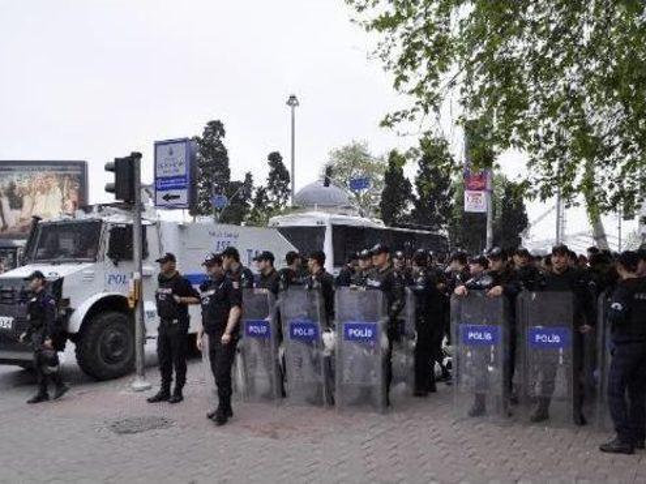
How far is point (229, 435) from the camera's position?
7.09 meters

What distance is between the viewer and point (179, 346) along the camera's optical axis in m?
8.50

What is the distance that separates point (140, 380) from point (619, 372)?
6099 mm

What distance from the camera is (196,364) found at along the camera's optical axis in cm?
1174

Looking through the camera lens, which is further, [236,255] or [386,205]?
[386,205]

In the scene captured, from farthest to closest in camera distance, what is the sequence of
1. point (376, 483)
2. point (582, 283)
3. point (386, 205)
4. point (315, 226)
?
point (386, 205), point (315, 226), point (582, 283), point (376, 483)

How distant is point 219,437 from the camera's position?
23.0 ft

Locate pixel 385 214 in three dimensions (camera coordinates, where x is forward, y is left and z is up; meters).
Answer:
(42.43, -3.82, 1.67)

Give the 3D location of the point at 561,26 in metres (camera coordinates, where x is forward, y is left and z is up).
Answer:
(7.12, -2.47, 2.23)

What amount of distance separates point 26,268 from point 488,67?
293 inches

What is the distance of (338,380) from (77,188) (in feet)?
97.2

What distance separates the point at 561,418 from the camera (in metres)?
6.95

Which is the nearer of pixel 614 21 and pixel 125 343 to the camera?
pixel 614 21

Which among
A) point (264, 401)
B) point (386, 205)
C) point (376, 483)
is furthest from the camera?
point (386, 205)

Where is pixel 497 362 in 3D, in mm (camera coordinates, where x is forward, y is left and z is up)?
(7132, -1803, -1239)

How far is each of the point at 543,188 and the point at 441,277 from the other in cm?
176

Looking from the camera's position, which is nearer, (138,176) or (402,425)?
(402,425)

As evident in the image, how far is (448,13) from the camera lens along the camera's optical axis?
23.4 feet

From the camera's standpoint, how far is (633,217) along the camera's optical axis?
870 centimetres

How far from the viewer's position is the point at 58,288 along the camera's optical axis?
32.5 ft

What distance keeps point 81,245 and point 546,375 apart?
7.18 meters

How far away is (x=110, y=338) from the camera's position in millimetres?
10404

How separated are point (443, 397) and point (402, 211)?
34699 mm
